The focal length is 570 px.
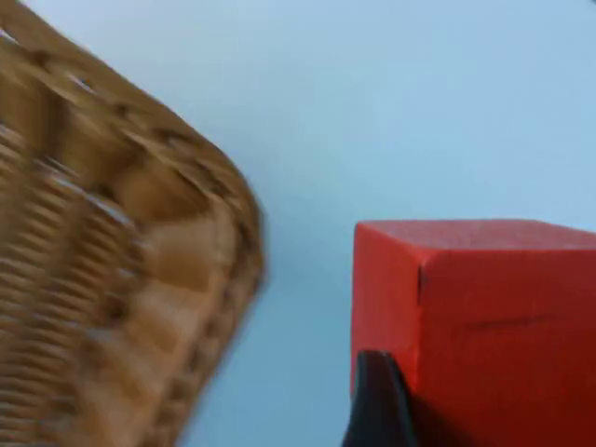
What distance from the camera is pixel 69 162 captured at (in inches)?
11.67

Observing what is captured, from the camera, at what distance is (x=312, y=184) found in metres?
0.35

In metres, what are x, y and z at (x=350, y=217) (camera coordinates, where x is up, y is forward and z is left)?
(0.014, 0.355, -0.034)

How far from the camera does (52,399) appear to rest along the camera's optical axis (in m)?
0.31

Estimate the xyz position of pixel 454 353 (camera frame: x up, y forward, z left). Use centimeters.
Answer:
(-1.9, 9.7, -2.7)

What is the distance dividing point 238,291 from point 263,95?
0.12m

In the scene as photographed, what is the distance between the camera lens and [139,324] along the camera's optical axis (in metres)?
0.32

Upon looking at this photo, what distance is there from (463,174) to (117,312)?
231mm

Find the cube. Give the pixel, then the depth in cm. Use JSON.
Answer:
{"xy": [484, 308], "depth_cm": 9.7}

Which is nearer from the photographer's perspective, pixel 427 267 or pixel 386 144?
pixel 427 267

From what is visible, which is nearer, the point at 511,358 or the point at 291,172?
the point at 511,358

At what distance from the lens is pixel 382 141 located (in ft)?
1.18

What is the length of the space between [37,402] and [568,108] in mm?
381

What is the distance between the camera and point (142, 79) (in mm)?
323

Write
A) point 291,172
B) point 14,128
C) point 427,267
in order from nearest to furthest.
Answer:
point 427,267, point 14,128, point 291,172

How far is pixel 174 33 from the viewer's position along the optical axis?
1.070ft

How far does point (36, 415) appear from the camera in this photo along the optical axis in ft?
1.00

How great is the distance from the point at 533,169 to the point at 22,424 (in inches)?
13.68
